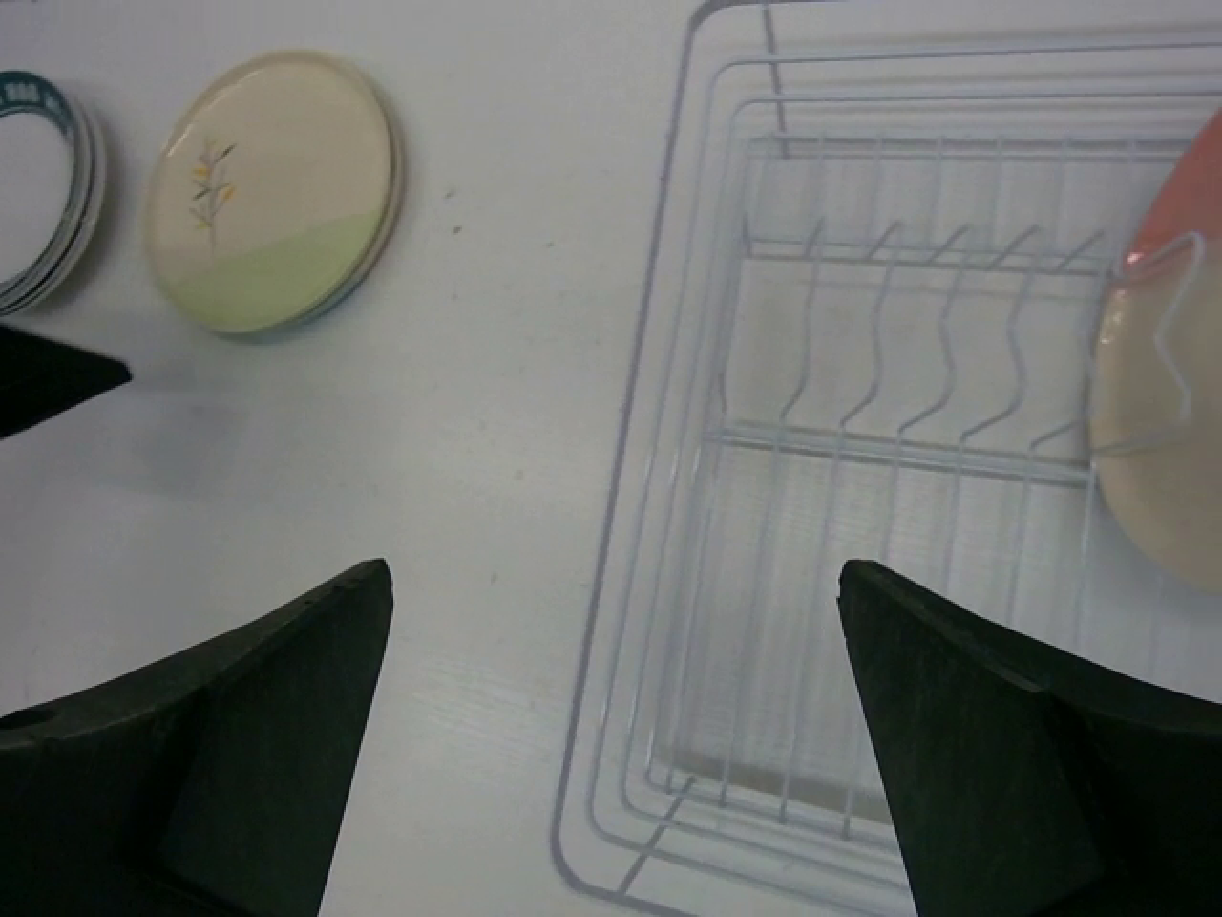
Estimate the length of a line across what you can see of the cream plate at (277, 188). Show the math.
Physical size ≈ 21.7 cm
Edges: (209, 329), (343, 61)
Size in pixels = sqrt((343 - 209)^2 + (329 - 61)^2) = 300 px
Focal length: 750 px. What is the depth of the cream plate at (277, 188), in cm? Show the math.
Distance = focal length * physical size / size in pixels = 750 * 21.7 / 300 = 54.2 cm
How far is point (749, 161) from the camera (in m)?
0.444
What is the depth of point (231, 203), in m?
0.548
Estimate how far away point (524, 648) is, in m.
0.444
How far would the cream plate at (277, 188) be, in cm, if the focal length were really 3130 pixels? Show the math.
Distance = focal length * physical size / size in pixels = 3130 * 21.7 / 300 = 226.4 cm
